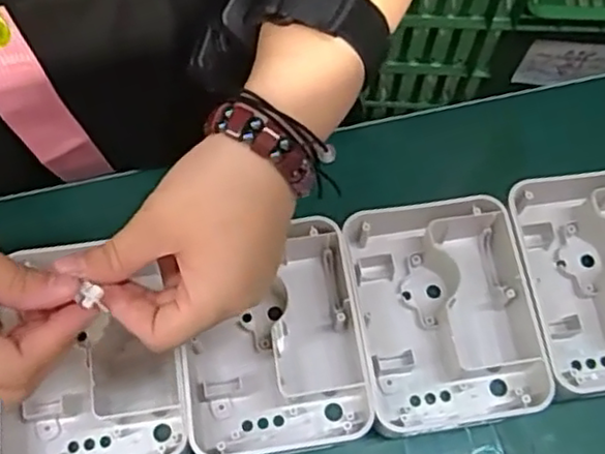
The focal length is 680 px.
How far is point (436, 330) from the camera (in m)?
0.382
